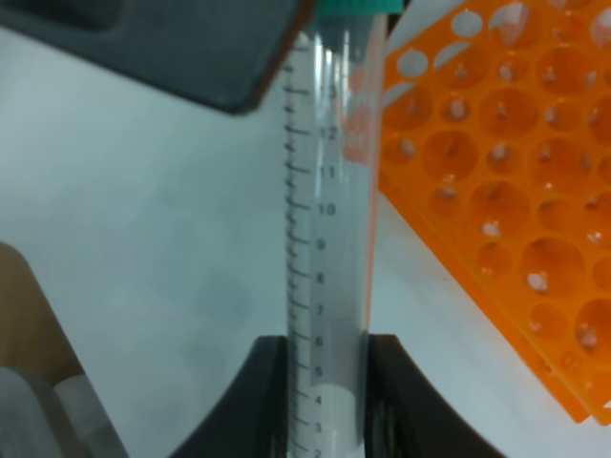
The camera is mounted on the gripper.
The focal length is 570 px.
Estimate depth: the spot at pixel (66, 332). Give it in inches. Maybe 12.0in.
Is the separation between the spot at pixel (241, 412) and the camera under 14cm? Yep.
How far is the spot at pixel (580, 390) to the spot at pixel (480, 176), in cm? Straight line: 9.5cm.
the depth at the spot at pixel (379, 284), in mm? About 297mm.
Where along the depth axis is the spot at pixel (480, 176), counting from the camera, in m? Depth: 0.246m.
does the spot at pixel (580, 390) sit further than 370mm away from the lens Nope.
